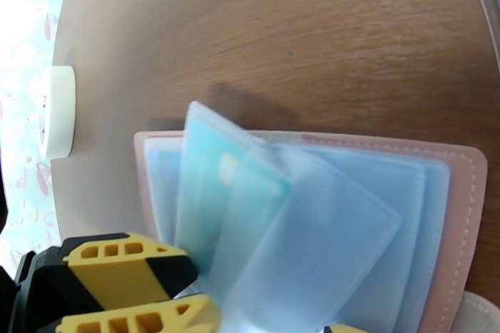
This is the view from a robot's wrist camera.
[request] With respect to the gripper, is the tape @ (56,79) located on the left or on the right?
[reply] left
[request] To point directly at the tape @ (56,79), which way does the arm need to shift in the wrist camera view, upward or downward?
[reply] up
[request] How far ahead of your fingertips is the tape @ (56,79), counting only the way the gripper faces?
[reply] about 8.2 in
